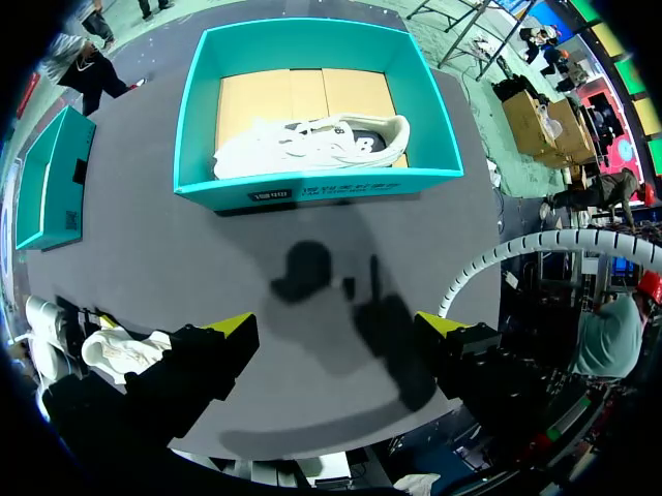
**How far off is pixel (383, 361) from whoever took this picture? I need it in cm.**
37.7

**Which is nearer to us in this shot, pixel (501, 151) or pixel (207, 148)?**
pixel (207, 148)

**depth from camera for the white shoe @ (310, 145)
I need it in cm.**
25.8

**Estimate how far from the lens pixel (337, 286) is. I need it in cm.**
36.3

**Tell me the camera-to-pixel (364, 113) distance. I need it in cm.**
37.4

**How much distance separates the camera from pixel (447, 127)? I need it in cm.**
26.2

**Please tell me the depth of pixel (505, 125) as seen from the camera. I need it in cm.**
150.4

